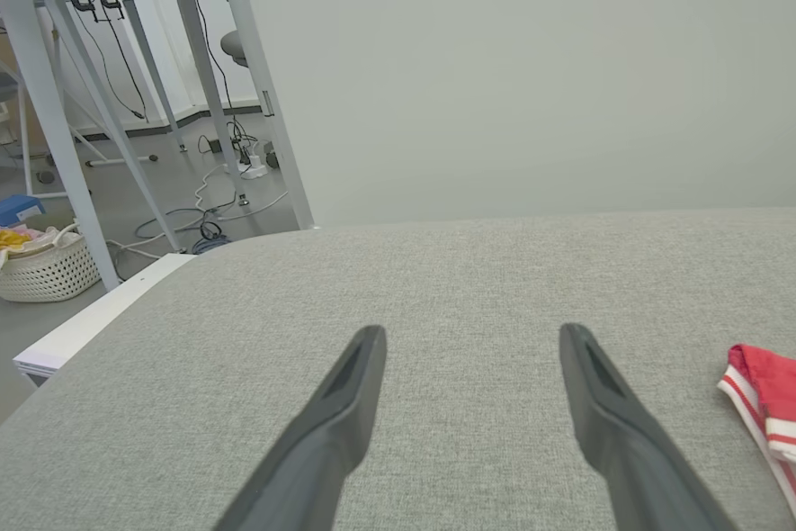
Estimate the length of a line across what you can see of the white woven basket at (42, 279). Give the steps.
True size ≈ 13.4 cm
Edges: (29, 252), (52, 300)
Size in the image = √((52 − 29)² + (300 − 252)²) = 53 px
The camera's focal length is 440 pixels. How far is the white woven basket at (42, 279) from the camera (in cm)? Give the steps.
Depth = focal length × true size ÷ size in the image = 440 × 13.4 ÷ 53 = 111.2 cm
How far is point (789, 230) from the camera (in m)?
0.36
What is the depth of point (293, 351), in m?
0.29
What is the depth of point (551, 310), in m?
0.29
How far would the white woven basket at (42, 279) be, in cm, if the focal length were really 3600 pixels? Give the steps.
Depth = focal length × true size ÷ size in the image = 3600 × 13.4 ÷ 53 = 910.2 cm
